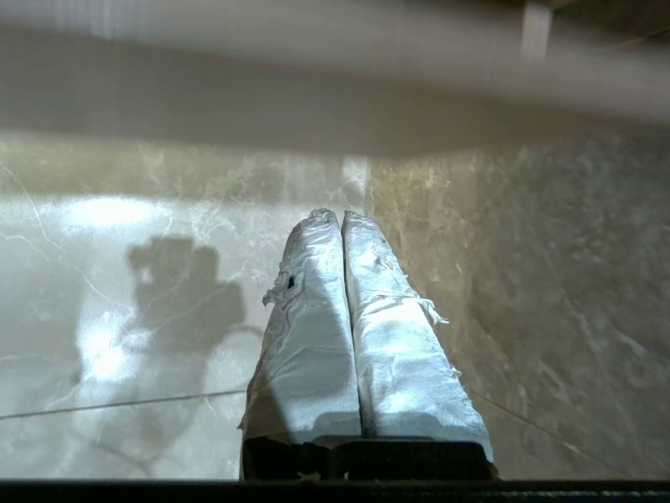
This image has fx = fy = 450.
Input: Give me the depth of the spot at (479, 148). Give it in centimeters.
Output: 44.6 cm.
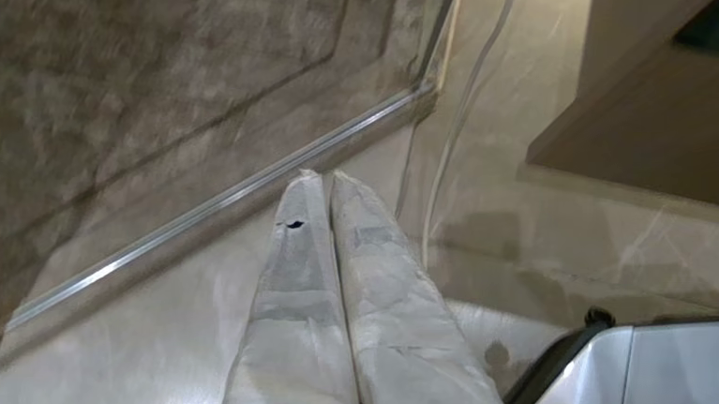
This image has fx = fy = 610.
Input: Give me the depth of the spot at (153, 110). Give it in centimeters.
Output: 70.3 cm.
